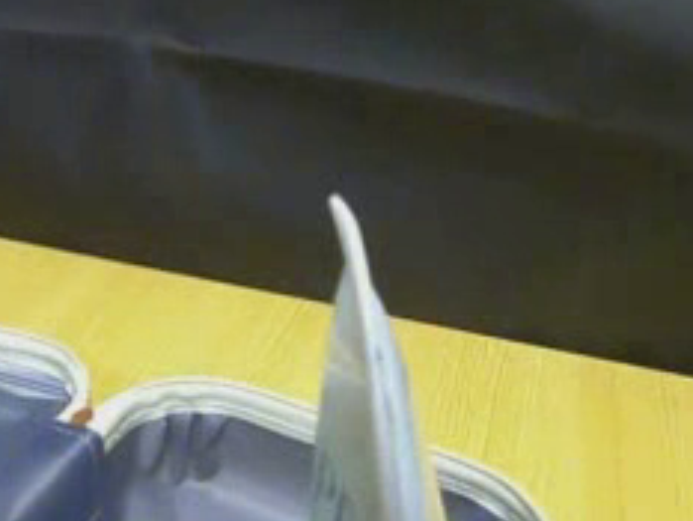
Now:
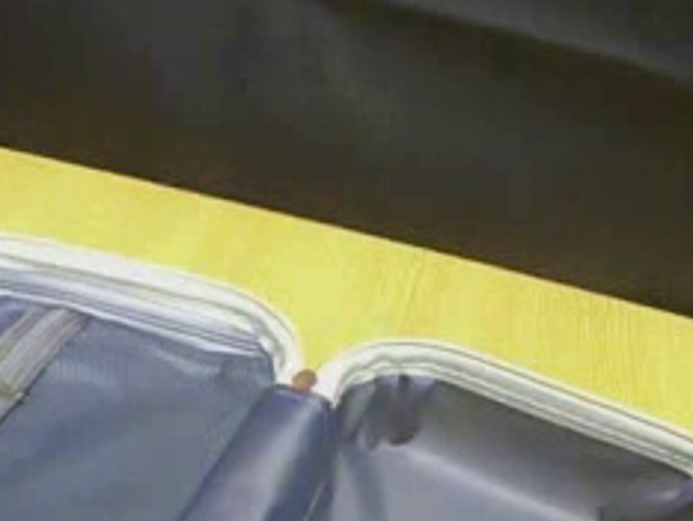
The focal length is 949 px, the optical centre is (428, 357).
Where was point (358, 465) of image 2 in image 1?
[156, 498]
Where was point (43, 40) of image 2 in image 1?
out of view
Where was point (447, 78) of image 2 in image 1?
[296, 129]
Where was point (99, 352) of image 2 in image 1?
out of view
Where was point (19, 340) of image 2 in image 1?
out of view
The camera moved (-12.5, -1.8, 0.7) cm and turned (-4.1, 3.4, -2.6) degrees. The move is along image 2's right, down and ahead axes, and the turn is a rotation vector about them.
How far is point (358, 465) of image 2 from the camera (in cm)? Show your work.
Match in image 1: (156, 498)
Lens distortion: too large to triangulate
Depth: about 40.5 cm
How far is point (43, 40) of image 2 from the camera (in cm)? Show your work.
Match in image 1: out of view, so can't triangulate
Depth: about 58.3 cm
